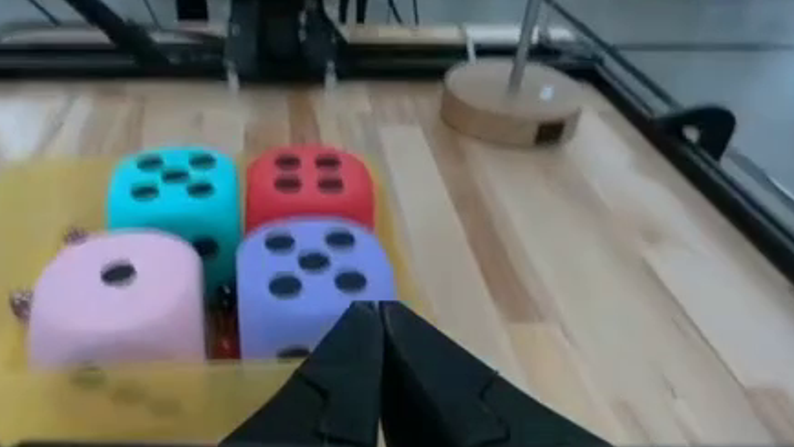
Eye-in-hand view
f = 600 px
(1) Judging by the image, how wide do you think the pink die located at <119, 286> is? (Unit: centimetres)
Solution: 7.9 cm
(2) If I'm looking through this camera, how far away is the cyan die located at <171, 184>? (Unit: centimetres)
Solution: 35.8 cm
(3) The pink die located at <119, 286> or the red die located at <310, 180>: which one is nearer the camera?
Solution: the pink die
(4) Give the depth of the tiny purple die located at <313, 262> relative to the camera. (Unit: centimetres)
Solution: 30.6 cm
